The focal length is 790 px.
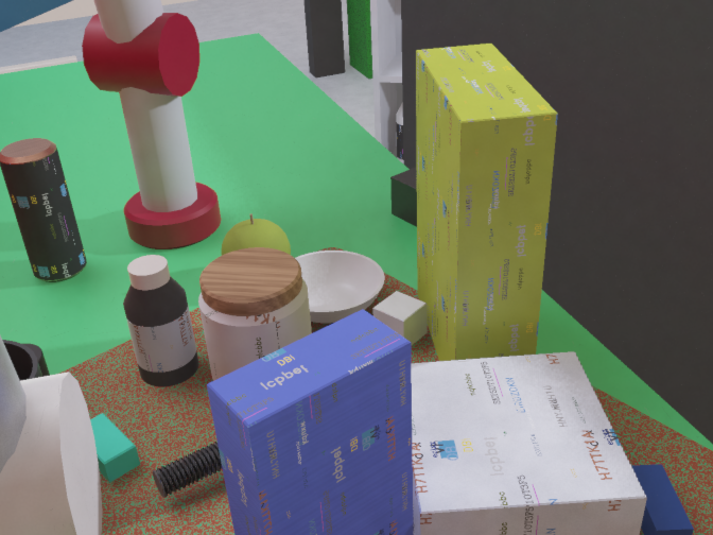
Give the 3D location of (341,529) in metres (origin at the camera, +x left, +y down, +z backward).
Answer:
(0.008, 0.130, -0.391)

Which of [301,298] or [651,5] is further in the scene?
[651,5]

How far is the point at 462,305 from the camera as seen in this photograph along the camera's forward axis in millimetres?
546

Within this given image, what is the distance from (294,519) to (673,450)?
0.304 metres

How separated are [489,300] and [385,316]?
122mm

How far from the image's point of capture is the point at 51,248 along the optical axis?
748 millimetres

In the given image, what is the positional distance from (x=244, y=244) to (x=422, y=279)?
164 mm

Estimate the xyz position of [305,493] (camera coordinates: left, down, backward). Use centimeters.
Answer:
(2.4, 10.4, -36.2)

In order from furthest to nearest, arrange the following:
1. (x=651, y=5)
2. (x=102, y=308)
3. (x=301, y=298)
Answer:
(x=651, y=5) > (x=102, y=308) > (x=301, y=298)

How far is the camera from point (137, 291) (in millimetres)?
591

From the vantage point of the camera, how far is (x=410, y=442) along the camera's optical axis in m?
0.398

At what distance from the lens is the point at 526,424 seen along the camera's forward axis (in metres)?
0.486

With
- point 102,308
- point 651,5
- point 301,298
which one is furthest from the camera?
point 651,5

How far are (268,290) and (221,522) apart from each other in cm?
16.1

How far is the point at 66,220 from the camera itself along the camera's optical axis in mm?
747

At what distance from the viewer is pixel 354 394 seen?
0.356m

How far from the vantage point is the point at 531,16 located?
46.56 inches

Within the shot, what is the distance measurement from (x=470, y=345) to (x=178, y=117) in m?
0.391

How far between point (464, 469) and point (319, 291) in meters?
0.302

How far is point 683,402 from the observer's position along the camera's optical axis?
3.468 feet

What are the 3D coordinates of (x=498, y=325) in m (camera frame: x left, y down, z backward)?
(-0.099, 0.041, -0.558)
